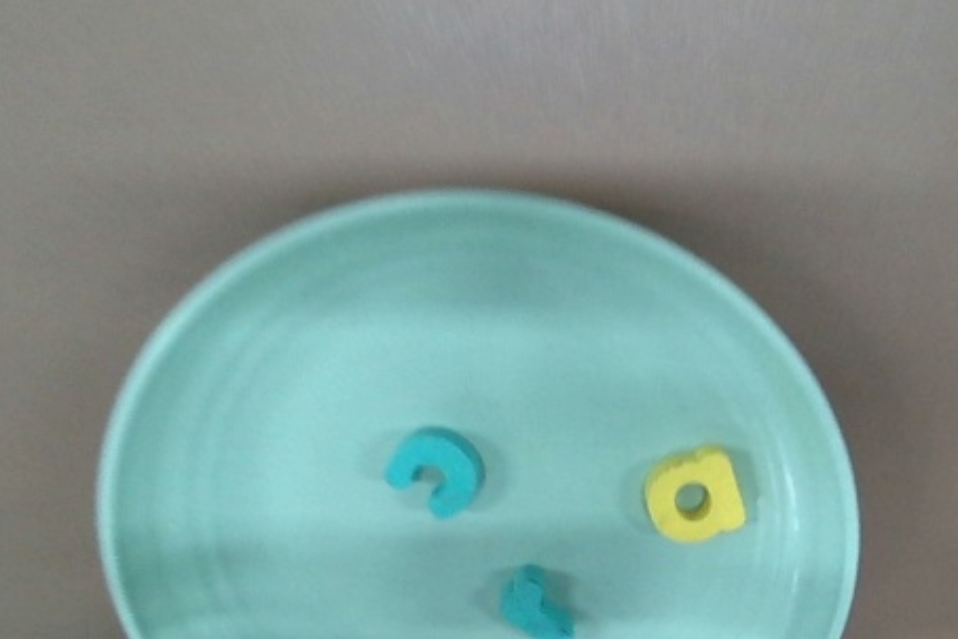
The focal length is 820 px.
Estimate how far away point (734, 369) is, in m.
0.206
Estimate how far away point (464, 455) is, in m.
0.221
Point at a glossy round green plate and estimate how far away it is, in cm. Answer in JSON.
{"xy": [248, 352], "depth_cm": 20.8}
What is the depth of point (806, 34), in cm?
18.8
